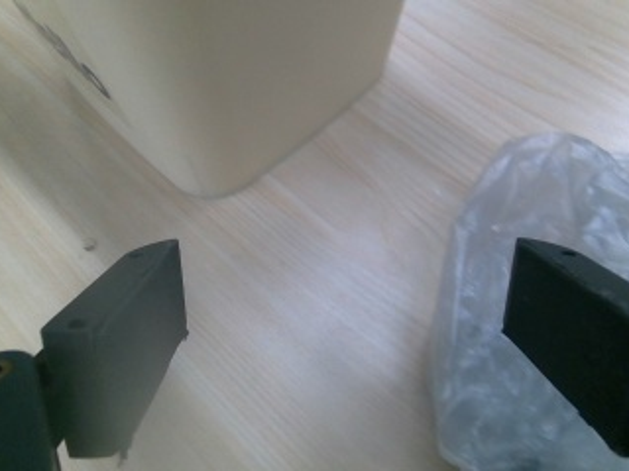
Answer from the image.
(1) How far is the spot at (289, 432) from where the picture was taken?
Solution: I'd estimate 15.8 cm.
(2) In this image, is the spot at (584, 338) over 14 cm away from the camera? (yes/no)
Solution: No.
(3) Which is closest to the camera between the spot at (2, 193) and the spot at (405, 401)?
Solution: The spot at (405, 401) is the nearer one.
